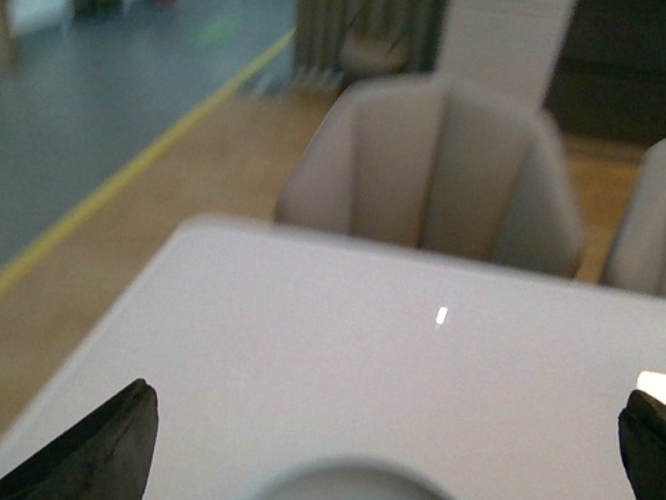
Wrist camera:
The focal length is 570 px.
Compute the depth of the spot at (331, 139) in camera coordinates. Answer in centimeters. Approx. 90.9 centimeters
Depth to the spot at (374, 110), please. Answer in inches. Approx. 36.4 inches
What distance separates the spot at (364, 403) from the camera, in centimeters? Approx. 56.2 centimeters
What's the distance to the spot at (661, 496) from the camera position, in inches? Approx. 3.4 inches
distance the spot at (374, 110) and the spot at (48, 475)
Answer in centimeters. Approx. 89.5 centimeters
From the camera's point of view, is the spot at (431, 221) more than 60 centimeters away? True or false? True
